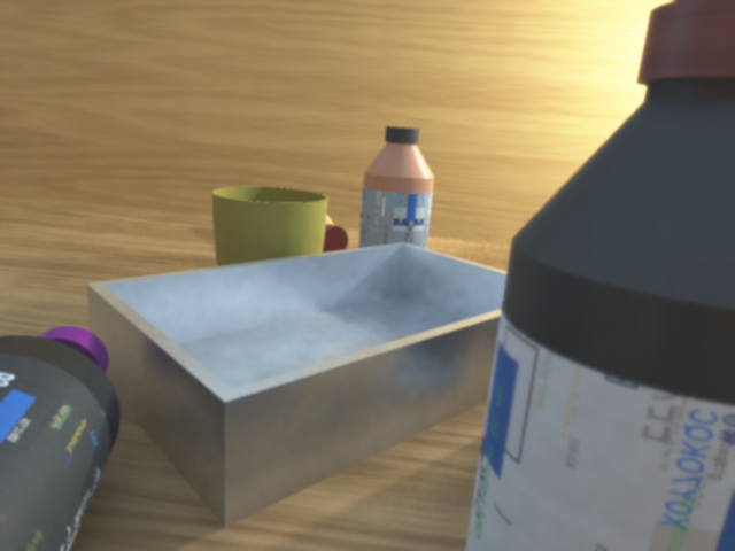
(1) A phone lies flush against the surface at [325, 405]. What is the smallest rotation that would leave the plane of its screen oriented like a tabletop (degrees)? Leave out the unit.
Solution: 90
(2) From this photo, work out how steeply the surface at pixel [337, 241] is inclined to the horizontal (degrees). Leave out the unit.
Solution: 90
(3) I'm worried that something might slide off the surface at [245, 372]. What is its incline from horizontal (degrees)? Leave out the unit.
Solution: 0
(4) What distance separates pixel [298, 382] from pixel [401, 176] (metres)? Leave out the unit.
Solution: 0.30
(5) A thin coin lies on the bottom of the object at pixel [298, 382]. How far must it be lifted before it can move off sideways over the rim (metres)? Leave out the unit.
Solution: 0.04
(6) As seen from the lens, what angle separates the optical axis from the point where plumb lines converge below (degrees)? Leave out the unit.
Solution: 74
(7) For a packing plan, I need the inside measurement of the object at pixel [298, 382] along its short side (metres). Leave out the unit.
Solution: 0.13
